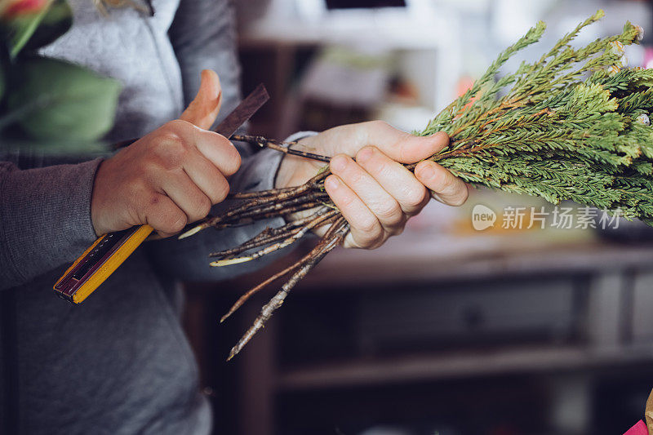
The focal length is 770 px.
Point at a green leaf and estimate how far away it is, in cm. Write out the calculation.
Location: (63, 100)
Opposite edges: (10, 87), (114, 113)
Span in pixels = √((114 − 10)² + (113 − 87)²) = 107 px
Actual span ≈ 6.0 cm
Distance from the camera = focal length × actual span / span in pixels = 770 × 6.0 / 107 = 43.2 cm
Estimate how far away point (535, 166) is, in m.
0.59
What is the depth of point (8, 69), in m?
0.43
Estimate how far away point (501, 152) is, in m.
0.59
